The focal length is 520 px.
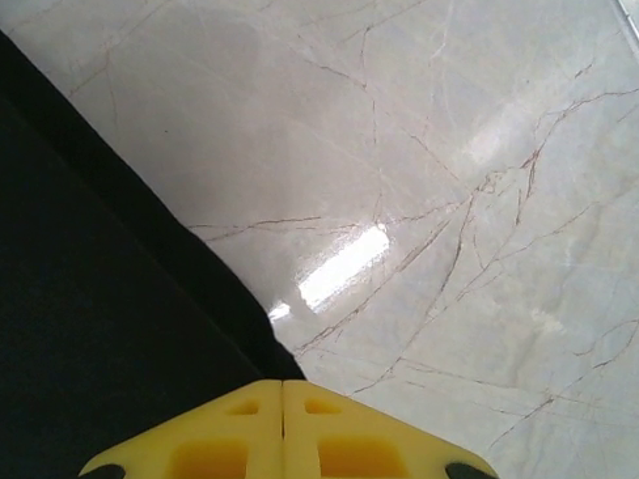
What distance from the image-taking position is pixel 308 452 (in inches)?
2.66

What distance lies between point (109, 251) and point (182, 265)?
20 millimetres

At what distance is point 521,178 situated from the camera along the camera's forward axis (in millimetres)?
157

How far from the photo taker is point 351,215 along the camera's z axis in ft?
0.487

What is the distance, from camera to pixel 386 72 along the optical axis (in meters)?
0.137

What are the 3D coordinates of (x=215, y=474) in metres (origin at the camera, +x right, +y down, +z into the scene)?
(-0.015, 0.033, 0.073)

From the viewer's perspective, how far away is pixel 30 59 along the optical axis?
115 mm

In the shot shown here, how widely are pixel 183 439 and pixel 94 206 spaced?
80mm

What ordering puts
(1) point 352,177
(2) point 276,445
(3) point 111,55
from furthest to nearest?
(1) point 352,177 > (3) point 111,55 > (2) point 276,445

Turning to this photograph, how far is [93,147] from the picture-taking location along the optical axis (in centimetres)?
12.5

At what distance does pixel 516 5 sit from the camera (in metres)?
0.139

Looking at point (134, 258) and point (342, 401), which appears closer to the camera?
point (342, 401)

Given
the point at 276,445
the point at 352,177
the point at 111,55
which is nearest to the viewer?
the point at 276,445

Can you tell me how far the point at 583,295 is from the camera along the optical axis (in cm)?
17.7

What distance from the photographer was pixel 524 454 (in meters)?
0.195

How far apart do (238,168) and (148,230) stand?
3.0 centimetres

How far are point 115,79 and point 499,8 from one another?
0.102 meters

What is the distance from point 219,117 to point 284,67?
2.1 cm

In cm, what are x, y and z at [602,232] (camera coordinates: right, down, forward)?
(8.9, -0.3, 17.0)

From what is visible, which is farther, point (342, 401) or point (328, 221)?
point (328, 221)

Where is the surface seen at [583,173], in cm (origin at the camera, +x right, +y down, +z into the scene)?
(7.9, -2.0, 16.1)
